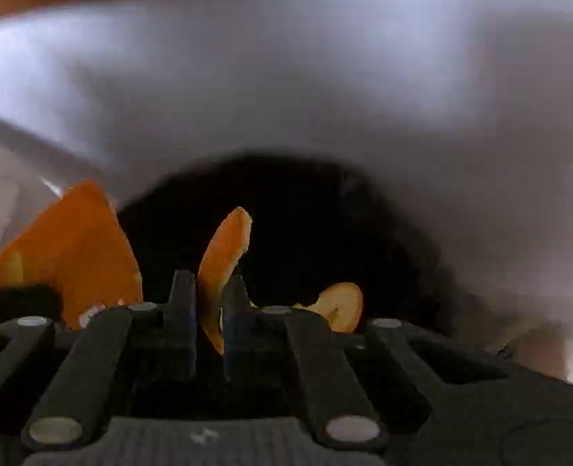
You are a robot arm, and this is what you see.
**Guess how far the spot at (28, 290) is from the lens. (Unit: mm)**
193 mm.

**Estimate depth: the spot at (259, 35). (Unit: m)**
0.237 m.

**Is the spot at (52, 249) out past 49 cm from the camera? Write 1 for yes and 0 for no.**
0

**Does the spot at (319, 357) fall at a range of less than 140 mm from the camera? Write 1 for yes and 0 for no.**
1

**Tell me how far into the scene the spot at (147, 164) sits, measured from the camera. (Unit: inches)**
17.9 in.

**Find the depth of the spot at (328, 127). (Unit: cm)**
30.4 cm.

